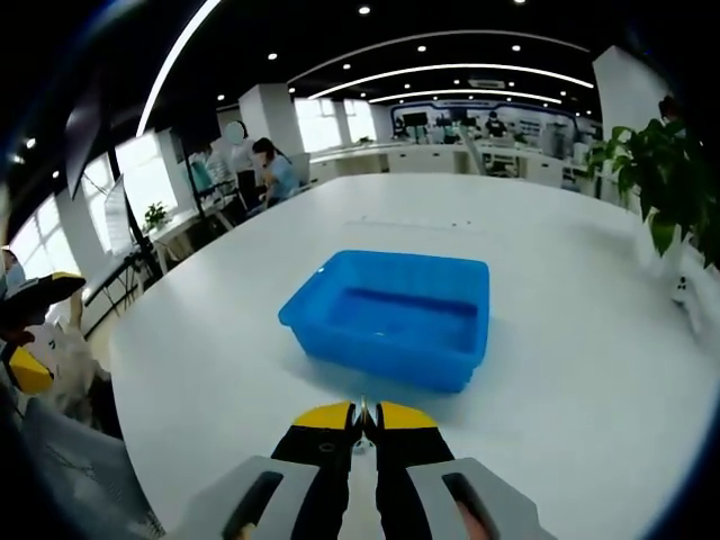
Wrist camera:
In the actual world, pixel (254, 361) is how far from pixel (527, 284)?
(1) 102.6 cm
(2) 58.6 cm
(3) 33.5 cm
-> 3
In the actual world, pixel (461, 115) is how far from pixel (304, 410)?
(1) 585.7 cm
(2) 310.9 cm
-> 1
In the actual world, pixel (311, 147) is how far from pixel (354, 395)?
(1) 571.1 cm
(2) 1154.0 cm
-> 1
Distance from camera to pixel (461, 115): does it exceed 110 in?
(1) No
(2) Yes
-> 2
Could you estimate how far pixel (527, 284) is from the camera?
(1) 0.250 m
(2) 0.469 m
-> 1
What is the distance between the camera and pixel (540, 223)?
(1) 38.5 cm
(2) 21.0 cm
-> 1
